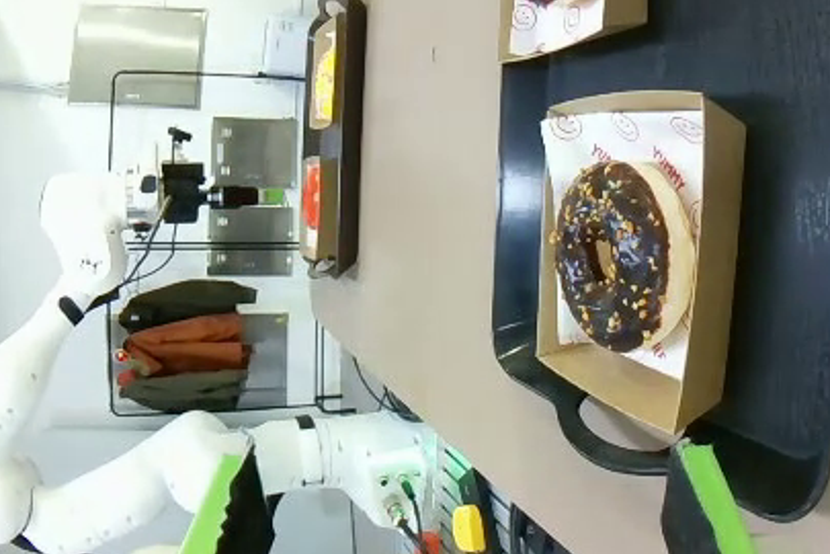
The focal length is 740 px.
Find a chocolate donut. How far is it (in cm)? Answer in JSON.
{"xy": [626, 257], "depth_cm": 33.7}
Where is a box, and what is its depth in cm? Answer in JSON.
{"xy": [658, 401], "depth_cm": 33.4}
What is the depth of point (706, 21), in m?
0.33
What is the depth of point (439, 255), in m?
0.67
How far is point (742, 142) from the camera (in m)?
0.30
